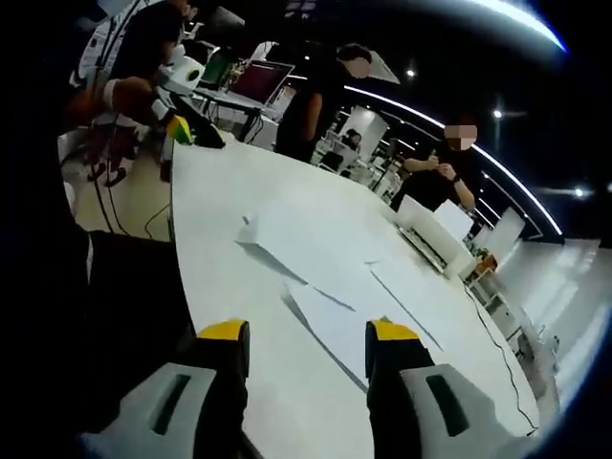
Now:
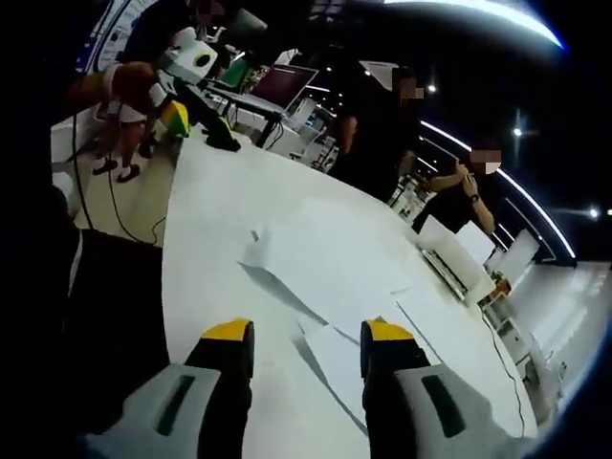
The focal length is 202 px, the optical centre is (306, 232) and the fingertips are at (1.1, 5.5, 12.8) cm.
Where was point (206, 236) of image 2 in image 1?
[207, 222]
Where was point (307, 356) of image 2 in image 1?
[293, 308]
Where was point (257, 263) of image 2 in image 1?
[249, 240]
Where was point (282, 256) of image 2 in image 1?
[271, 234]
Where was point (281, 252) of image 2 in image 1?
[270, 231]
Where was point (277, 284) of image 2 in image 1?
[265, 254]
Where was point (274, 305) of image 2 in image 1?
[264, 271]
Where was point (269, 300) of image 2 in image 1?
[259, 267]
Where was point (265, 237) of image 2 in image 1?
[254, 220]
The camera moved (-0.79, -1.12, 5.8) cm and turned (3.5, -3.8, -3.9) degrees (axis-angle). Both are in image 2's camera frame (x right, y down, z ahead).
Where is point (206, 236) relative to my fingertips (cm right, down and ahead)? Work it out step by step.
Match in image 1: (207, 222)
Lens distortion: too large to triangulate
Depth by eye ≈ 21.1 cm
Right of the camera ≈ -11.5 cm
Down from the camera ≈ 0.5 cm
From the fingertips = (right, down, depth) - fingertips = (-11.5, 0.5, 21.1) - (1.1, 5.5, 12.8) = (-12.6, -5.0, 8.3) cm
Would closing now pinch that exact spot? no
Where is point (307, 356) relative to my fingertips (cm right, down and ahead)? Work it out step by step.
Match in image 1: (293, 308)
Lens distortion: too large to triangulate
Depth by eye ≈ 15.8 cm
Right of the camera ≈ 0.1 cm
Down from the camera ≈ 11.3 cm
From the fingertips = (right, down, depth) - fingertips = (0.1, 11.3, 15.8) - (1.1, 5.5, 12.8) = (-1.0, 5.8, 3.0) cm
Would closing now pinch that exact spot? no
